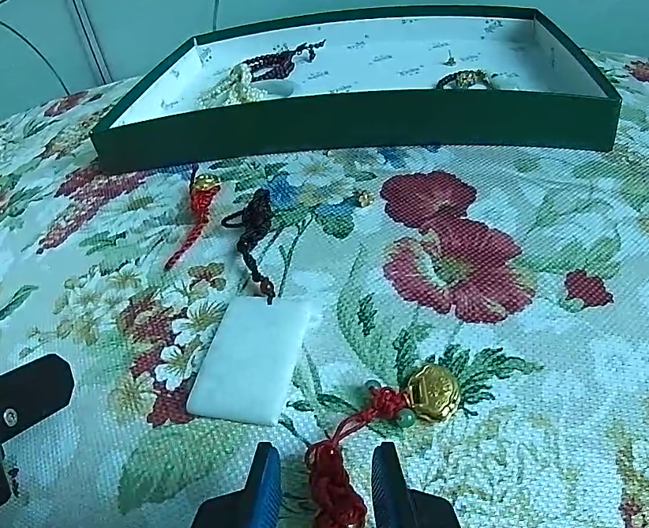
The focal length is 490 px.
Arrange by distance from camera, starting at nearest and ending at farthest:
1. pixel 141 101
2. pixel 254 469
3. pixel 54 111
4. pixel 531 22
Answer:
pixel 254 469
pixel 141 101
pixel 531 22
pixel 54 111

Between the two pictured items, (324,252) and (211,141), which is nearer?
(324,252)

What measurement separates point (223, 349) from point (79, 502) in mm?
80

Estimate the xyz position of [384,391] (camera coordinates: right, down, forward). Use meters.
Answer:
(0.020, 0.041, 0.155)

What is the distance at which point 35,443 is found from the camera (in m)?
0.163

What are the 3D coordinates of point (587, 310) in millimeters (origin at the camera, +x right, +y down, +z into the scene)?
(104, 15, 172)

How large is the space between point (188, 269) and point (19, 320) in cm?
10.1

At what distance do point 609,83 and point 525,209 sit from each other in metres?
0.118

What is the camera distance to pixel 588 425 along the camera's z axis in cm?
13.7

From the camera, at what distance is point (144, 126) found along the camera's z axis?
11.24 inches

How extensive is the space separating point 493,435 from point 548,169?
0.164m

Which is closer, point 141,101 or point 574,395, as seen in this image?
point 574,395

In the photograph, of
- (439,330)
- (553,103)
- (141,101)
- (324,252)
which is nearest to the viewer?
(439,330)

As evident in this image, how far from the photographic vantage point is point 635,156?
0.250m

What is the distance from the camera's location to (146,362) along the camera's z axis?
0.610 feet

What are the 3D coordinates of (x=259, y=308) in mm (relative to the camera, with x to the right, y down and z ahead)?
(-26, 17, 192)

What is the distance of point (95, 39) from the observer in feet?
1.680

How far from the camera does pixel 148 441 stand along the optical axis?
15.8 cm

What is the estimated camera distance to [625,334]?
160 mm

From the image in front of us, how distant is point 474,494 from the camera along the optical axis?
0.420 ft

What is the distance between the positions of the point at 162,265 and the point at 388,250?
0.109m

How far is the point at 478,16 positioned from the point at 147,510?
452mm

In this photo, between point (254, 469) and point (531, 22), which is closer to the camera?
point (254, 469)
